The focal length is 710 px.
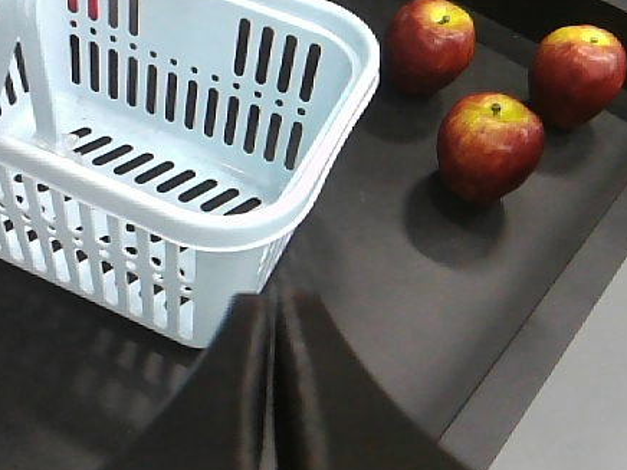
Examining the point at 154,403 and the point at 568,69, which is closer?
the point at 154,403

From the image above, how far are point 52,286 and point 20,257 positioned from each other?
0.027m

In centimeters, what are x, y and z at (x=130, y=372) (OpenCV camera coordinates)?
(-10.3, 7.8, 40.7)

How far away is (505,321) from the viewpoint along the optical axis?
48.4cm

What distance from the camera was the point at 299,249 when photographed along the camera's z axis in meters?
0.486

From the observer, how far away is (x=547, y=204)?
55.9 cm

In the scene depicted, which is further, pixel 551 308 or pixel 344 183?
pixel 344 183

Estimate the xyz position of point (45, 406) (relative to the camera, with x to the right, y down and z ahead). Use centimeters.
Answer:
(-14.4, 9.1, 38.7)

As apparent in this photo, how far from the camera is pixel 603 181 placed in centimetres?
58.8

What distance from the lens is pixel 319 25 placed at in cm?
41.7

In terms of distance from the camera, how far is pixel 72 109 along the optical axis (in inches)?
20.66

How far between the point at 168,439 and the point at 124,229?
28.5 cm

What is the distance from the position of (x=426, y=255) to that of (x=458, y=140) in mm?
83

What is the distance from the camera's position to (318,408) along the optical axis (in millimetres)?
83

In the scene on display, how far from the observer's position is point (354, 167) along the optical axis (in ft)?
1.787

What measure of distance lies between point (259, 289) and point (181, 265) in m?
0.079

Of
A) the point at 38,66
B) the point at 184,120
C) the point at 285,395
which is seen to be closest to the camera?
the point at 285,395

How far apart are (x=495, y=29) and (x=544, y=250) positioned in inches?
10.90

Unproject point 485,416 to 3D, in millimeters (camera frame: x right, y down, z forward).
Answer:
(82, 86, 359)

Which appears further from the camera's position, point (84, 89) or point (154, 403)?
point (84, 89)

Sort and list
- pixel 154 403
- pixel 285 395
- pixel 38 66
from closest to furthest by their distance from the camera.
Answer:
1. pixel 285 395
2. pixel 38 66
3. pixel 154 403

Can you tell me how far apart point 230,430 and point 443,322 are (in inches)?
16.06

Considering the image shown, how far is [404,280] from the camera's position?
0.488m
